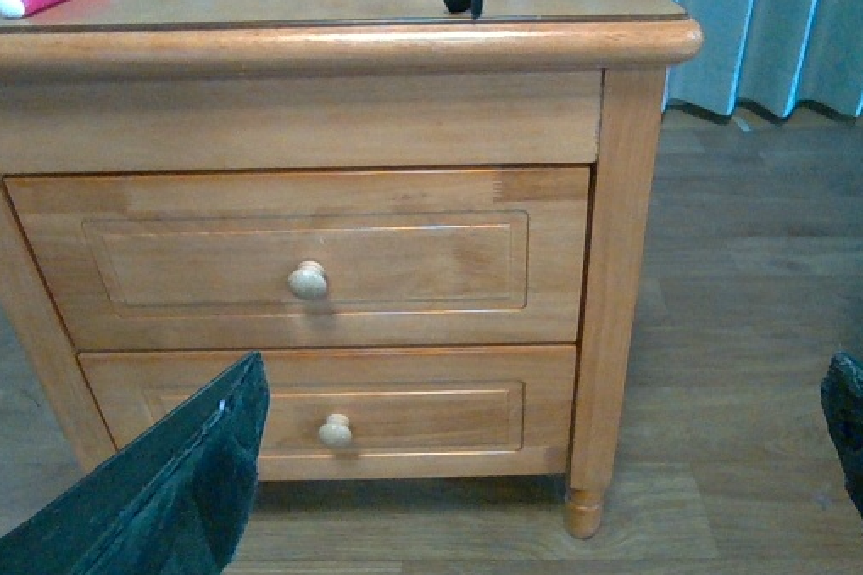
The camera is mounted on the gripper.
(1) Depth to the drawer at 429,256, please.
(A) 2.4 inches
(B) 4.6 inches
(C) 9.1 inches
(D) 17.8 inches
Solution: (D)
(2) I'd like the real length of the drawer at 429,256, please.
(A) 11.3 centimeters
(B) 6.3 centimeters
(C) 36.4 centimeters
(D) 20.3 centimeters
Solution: (C)
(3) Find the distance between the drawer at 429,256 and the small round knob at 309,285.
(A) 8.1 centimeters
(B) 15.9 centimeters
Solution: (A)
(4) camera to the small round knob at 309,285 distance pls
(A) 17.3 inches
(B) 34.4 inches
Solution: (A)
